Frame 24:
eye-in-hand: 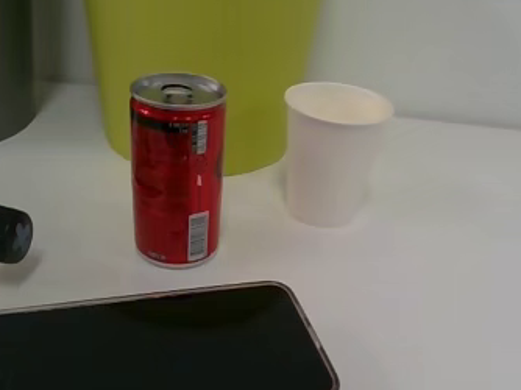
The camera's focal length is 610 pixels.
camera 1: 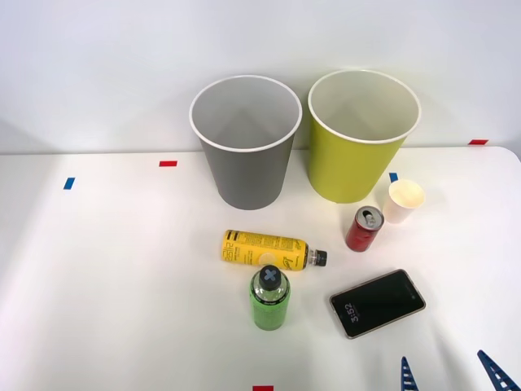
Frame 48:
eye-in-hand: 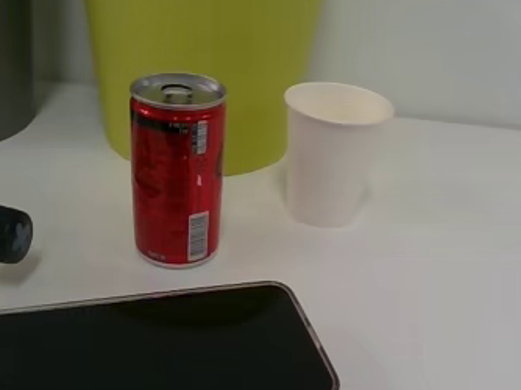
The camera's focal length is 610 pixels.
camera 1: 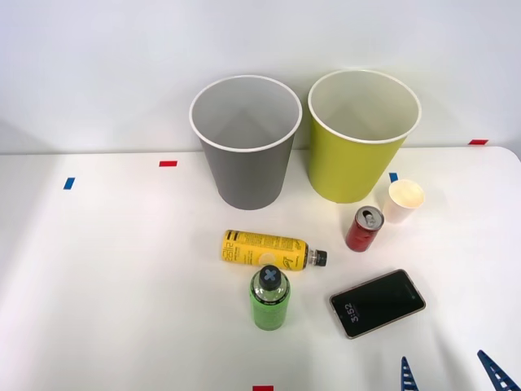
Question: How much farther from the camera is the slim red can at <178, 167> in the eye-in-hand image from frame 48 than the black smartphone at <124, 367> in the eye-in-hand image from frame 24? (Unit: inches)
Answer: 3 in.

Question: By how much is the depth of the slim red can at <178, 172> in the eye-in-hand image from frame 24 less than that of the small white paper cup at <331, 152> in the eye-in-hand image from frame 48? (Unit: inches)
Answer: 2 in.

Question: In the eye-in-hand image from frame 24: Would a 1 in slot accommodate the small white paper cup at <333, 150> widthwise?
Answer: No.

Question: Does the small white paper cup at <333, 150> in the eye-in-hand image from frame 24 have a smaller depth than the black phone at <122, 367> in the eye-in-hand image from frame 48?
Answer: No.

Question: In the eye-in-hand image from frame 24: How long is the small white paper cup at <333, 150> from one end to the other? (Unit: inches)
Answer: Around 4 in.

